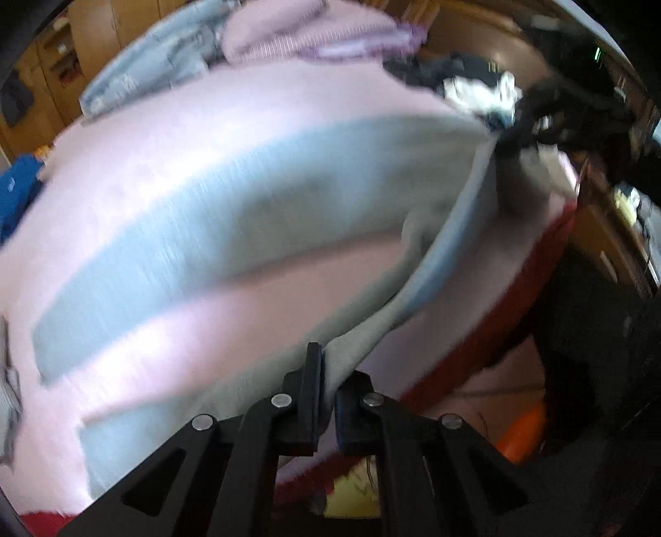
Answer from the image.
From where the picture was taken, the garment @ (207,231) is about 20 cm away.
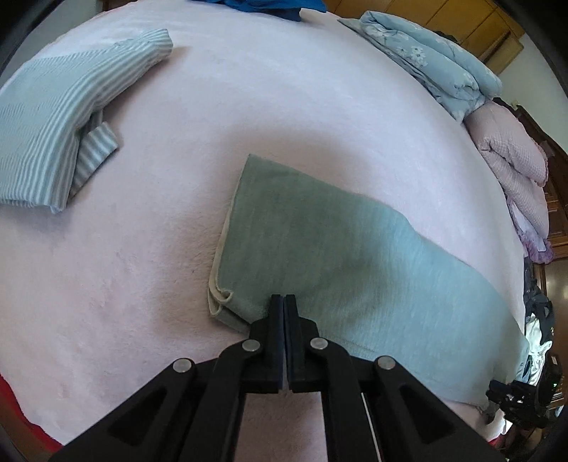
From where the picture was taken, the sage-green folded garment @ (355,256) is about 13 cm away.
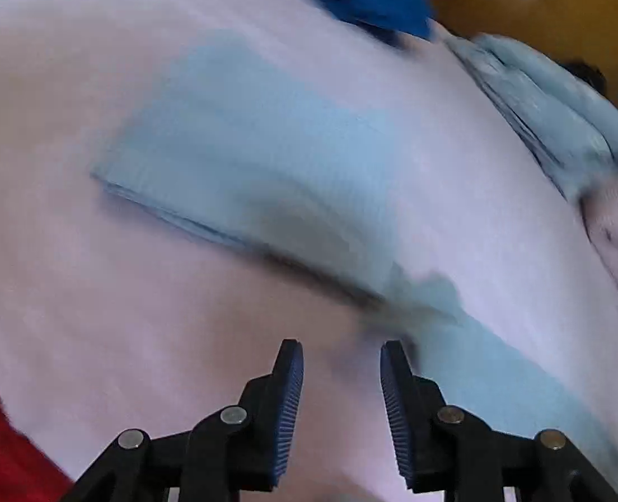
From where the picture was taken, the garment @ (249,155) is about 22 cm away.
